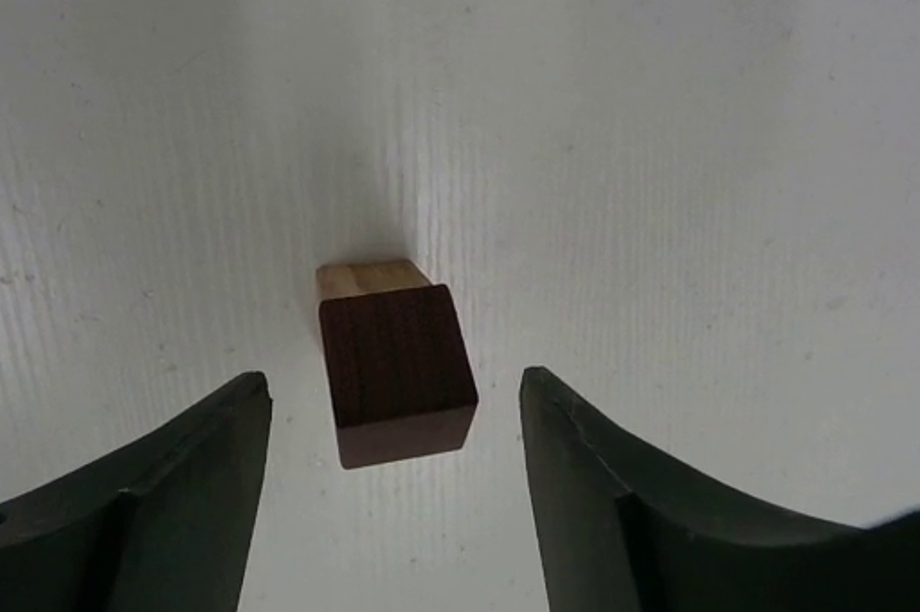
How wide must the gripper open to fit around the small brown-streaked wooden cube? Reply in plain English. I'd put it at 3.1 cm.
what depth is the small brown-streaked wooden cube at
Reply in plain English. 15.8 cm from the camera.
